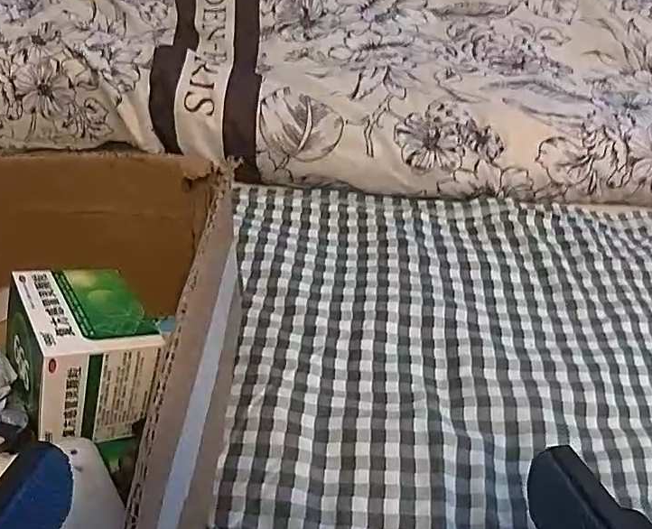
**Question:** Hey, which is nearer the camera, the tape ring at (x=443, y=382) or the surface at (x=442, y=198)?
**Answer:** There isn't a tape ring in this view.

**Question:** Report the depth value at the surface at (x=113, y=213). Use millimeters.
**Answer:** About 364 mm from the camera.

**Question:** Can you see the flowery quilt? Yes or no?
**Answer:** Yes

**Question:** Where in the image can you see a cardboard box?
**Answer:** (x=194, y=322)

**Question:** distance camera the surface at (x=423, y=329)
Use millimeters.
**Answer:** Approximately 433 mm.

